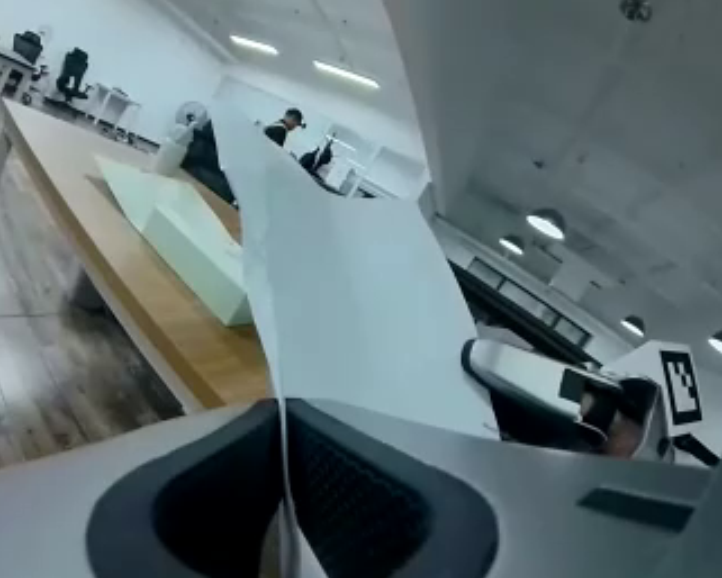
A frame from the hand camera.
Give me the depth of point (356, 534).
80 mm
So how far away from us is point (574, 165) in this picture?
4198 mm
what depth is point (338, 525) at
85 mm
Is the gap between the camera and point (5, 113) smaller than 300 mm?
no
